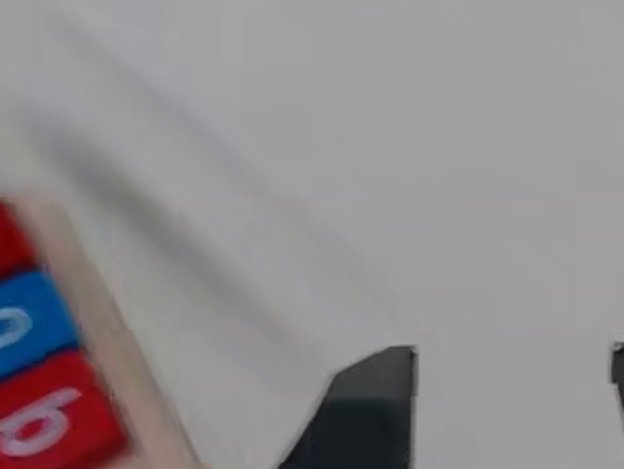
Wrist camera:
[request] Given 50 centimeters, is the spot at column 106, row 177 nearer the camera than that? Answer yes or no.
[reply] Yes
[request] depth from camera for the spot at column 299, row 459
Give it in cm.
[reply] 7.1
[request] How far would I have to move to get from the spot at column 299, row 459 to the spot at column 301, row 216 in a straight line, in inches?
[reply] 7.4
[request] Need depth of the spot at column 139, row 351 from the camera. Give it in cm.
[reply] 22.8
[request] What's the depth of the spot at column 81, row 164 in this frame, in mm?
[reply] 286
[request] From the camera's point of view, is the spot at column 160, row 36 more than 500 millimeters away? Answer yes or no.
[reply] No
